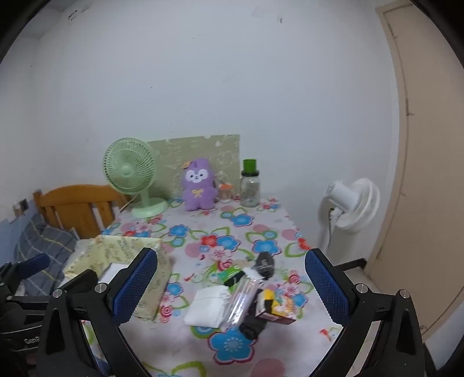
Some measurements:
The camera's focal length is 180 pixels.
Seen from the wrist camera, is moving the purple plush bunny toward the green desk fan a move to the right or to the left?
Left
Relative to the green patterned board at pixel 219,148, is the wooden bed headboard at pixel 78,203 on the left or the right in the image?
Left
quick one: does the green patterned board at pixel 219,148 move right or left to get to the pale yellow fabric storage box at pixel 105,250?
Left
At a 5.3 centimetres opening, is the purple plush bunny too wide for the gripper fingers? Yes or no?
Yes
